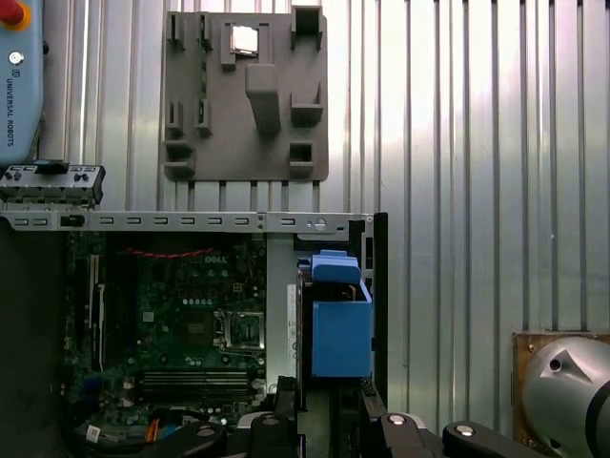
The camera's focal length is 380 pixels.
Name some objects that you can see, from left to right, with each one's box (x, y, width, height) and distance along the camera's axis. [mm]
1. green computer motherboard: [61, 233, 205, 204], 454 mm
2. gray plastic fixture board: [163, 7, 165, 174], 477 mm
3. silver CPU chip: [231, 26, 27, 29], 472 mm

